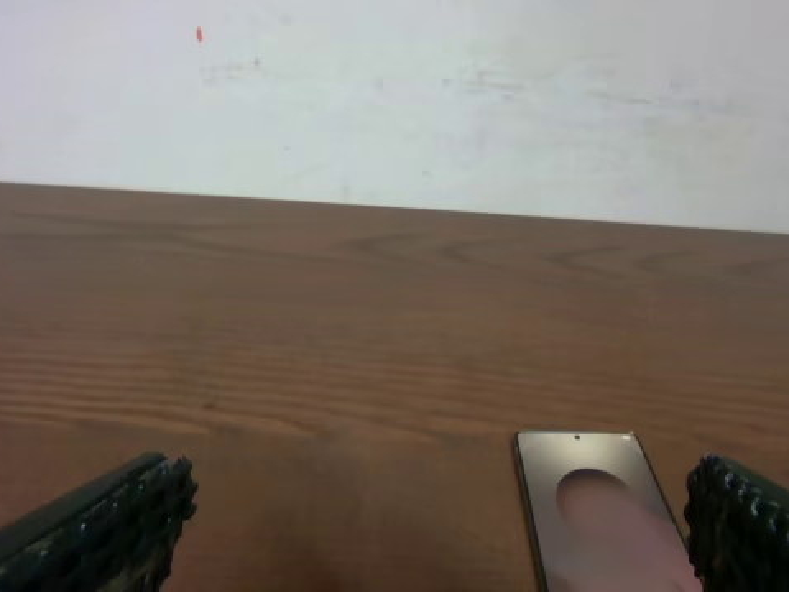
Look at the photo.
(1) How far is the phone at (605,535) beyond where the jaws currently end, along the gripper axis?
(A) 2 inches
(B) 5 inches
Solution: B
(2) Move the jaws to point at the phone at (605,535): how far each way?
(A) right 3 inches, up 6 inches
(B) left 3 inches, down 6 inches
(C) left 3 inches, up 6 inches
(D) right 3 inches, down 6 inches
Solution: D
